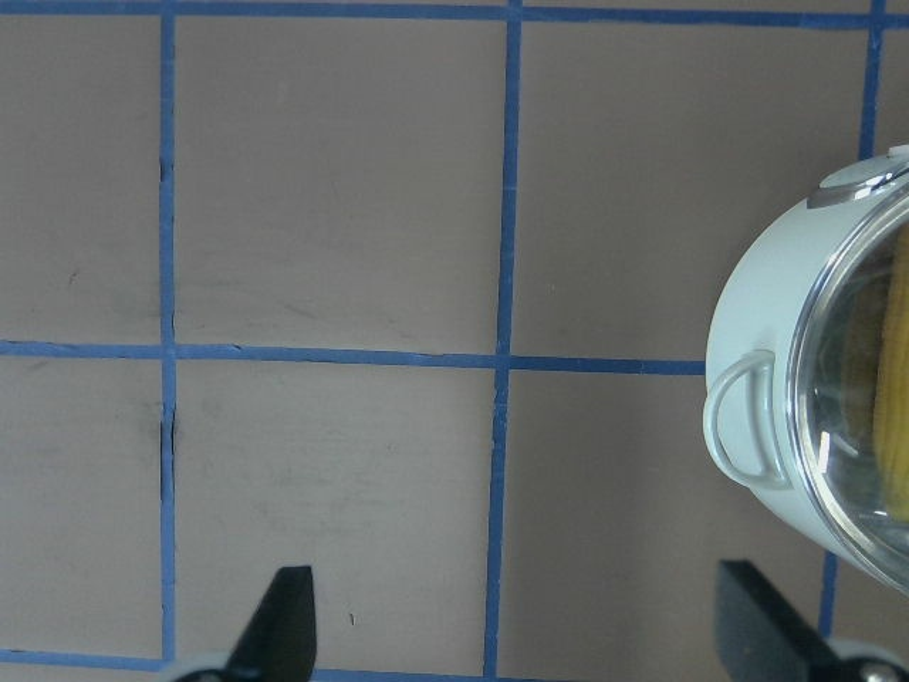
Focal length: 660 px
[request] In the tool frame, what's the up-or-down component of the offset to the lid at pixel column 847, row 390 from the tool axis? Use a full sentence.
[reply] Aligning the fingers with the lid at pixel column 847, row 390, as seen in the wrist camera, takes a vertical move of 2 mm up.
[request] The gripper must shift which way to line up with the lid at pixel column 847, row 390, left or right? Use a full sentence.
[reply] Measured against the claw, the lid at pixel column 847, row 390 lies right.
[request] Is the lid at pixel column 847, row 390 still farther away than 500 mm along the line the tool tip is pointing? True or false?
[reply] False
